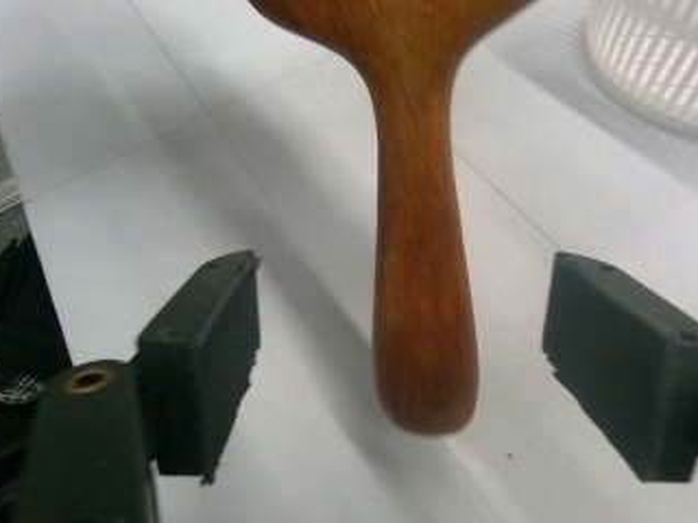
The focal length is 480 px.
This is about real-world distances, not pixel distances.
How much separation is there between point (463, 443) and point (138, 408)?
5.34 inches

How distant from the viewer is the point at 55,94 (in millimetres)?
291

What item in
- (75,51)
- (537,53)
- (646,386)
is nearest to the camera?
(646,386)

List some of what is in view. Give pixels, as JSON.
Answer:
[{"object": "handle", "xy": [422, 271]}]

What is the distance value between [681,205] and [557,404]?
0.376 ft

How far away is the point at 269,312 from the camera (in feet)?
0.670

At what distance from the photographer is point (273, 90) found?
0.907 ft

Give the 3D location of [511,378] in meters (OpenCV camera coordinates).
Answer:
(0.062, 0.045, 0.180)

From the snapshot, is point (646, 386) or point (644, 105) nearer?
point (646, 386)

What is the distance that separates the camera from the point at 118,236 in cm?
23.2

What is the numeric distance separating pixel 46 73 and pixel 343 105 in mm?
195

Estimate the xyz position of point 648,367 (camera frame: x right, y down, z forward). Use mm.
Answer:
(45, 16, 70)

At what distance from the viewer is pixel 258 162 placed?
24.9 centimetres

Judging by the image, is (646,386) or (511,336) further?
(511,336)

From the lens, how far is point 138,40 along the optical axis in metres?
0.311

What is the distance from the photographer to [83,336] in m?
0.206

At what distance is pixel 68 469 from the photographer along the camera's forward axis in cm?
5.3

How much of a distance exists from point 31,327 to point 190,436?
0.272 m
